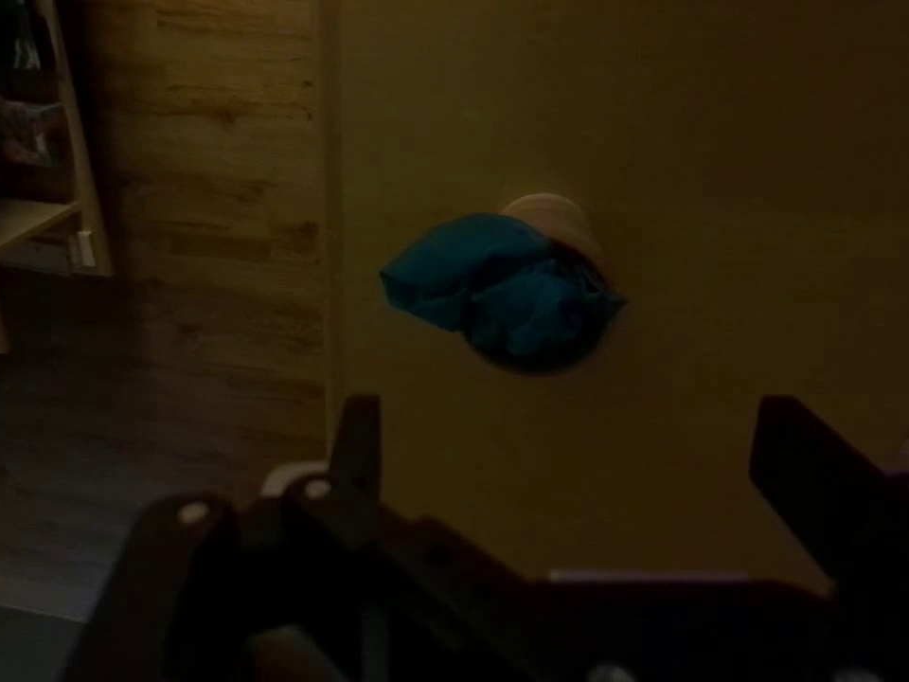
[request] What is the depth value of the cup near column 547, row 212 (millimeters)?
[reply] It's 490 mm away.
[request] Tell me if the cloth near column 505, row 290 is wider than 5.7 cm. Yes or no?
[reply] yes
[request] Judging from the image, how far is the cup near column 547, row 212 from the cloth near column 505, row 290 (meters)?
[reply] Best guess: 0.102 m.
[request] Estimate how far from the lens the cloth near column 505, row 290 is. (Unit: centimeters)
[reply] Around 41.7 cm.
